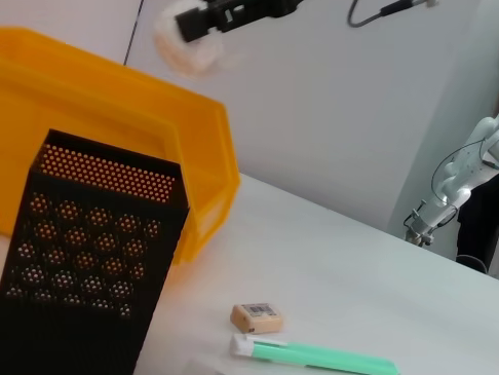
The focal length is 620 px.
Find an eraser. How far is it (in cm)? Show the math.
Location: (252, 317)
Endpoints: (230, 318), (281, 318)
Size in pixels = 281 − 230 = 51 px
Actual size ≈ 3.6 cm
Distance from the camera = focal length × actual size ÷ size in pixels = 620 × 3.6 ÷ 51 = 43.8 cm
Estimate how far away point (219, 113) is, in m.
0.52
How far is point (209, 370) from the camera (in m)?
0.37
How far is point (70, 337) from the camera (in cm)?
30.4
